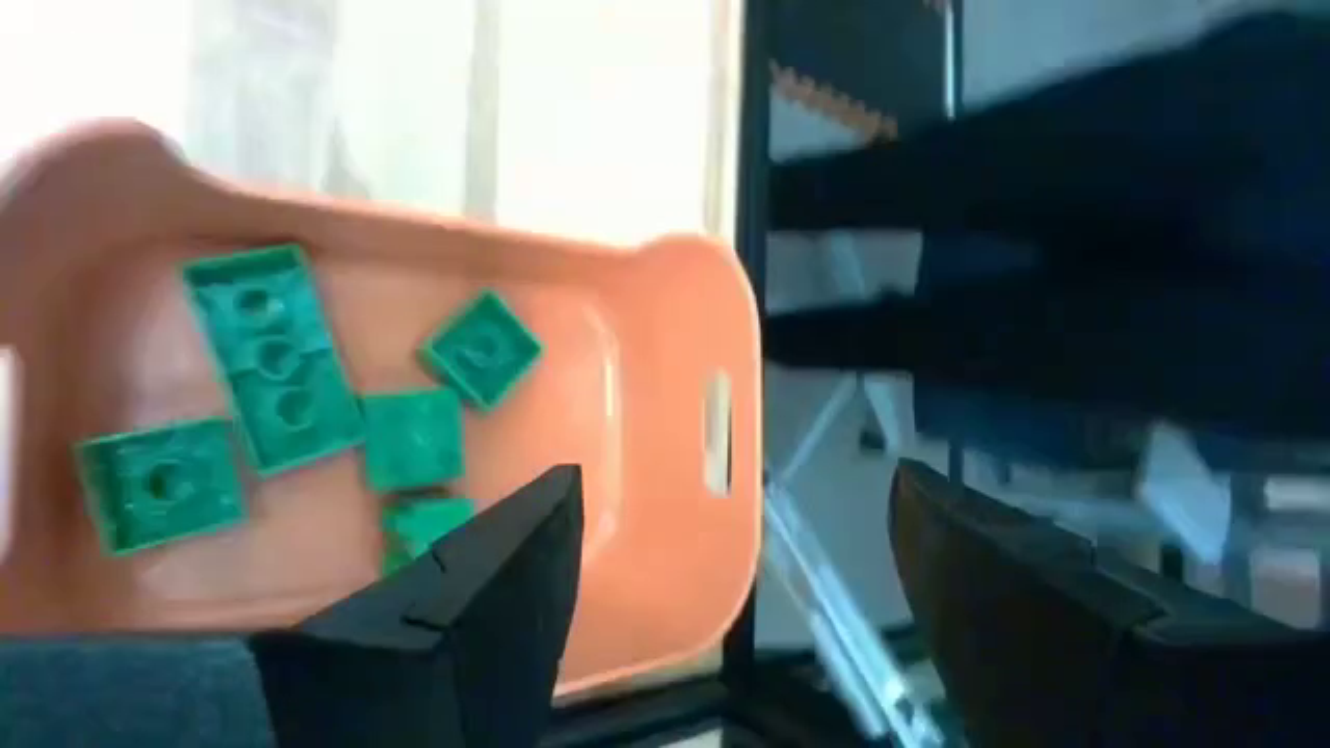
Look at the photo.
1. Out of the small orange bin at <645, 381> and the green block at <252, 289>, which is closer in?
It looks like the green block is nearer.
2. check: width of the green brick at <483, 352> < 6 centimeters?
yes
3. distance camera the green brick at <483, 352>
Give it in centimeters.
24.4 centimeters, roughly.
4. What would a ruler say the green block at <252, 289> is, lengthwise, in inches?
It measures roughly 2.5 inches.
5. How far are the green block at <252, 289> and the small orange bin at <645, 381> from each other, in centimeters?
It's about 14.3 centimeters.
